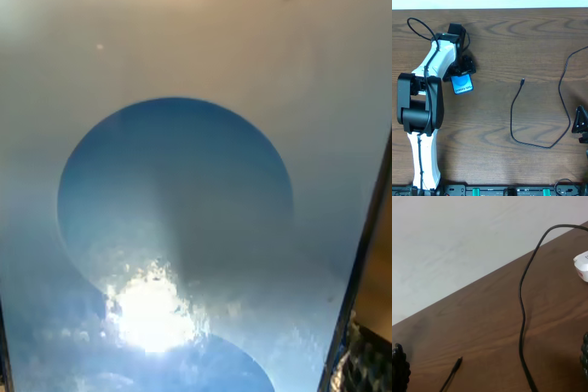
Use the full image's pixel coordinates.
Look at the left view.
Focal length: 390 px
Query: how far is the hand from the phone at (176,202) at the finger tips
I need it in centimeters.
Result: 4.0 centimeters
